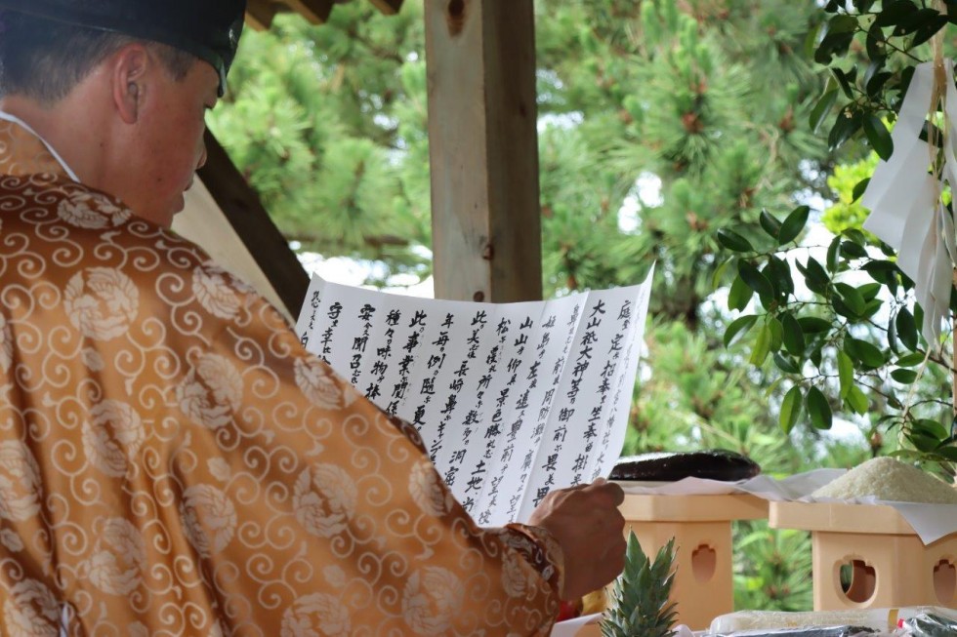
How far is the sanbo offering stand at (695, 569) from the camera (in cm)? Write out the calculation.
Endpoints: (621, 511), (768, 511)
True size: about 20.4 cm
Size in the image = 768 - 621 = 147 px
Focal length: about 2550 px
Depth = focal length * true size / size in the image = 2550 * 20.4 / 147 = 353.9 cm
